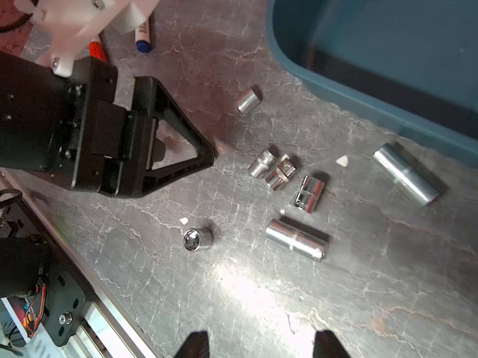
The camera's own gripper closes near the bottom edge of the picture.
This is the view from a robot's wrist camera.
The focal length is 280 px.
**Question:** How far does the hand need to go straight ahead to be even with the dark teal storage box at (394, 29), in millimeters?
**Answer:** 186 millimeters

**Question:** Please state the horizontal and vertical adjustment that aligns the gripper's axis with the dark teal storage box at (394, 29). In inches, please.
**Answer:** 4.2 inches right and 3.8 inches up

